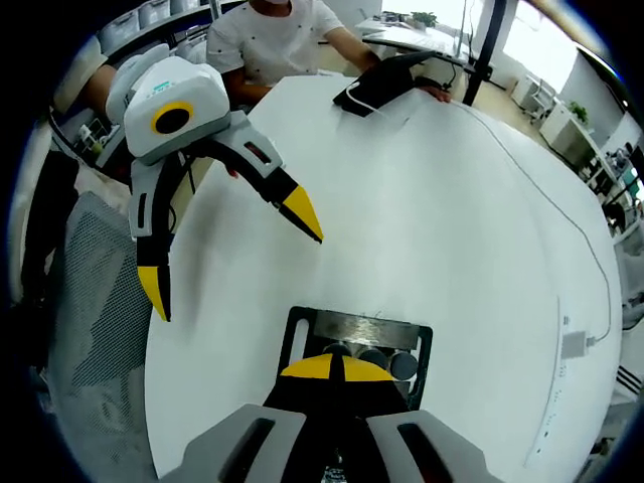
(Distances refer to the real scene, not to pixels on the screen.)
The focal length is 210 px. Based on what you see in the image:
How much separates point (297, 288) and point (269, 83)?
702mm

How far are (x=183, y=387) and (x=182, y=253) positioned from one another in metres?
0.16

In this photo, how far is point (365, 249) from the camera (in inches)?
8.58

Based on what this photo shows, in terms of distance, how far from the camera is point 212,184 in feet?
0.84

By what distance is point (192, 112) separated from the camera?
0.09 m

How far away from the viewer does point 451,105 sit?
0.35 meters

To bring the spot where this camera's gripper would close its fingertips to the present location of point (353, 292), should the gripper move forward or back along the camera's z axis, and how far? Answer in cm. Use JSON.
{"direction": "forward", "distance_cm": 7.7}

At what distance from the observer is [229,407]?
15.8 cm

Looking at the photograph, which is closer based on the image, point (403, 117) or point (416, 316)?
point (416, 316)

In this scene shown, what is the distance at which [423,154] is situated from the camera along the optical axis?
27.2 cm

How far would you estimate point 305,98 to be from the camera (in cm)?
33.7

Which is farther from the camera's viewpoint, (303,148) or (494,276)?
(303,148)

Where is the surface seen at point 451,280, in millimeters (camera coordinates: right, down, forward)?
(127, 27, 204)

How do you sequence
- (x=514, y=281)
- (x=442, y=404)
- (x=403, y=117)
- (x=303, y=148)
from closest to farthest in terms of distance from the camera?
(x=442, y=404) < (x=514, y=281) < (x=303, y=148) < (x=403, y=117)

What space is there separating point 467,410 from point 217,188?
41.2 cm

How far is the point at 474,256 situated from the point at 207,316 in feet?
1.01

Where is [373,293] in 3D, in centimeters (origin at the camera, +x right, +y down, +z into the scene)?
(3.9, 3.7, 20.1)

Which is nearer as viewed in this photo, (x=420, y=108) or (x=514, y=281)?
(x=514, y=281)

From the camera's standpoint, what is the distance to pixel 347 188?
0.808 feet

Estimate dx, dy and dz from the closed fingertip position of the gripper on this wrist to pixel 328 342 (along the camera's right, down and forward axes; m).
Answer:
(-0.007, 0.003, 0.023)

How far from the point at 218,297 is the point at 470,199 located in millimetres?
336

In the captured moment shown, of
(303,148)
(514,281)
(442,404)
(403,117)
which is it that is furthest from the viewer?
(403,117)

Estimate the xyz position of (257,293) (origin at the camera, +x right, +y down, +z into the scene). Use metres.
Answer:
(-0.076, 0.038, 0.202)

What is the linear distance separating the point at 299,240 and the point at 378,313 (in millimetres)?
109

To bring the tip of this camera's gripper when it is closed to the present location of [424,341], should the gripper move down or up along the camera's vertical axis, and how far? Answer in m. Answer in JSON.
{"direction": "down", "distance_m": 0.021}

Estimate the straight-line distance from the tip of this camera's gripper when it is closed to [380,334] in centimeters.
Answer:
3.9

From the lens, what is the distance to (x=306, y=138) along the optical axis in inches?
11.17
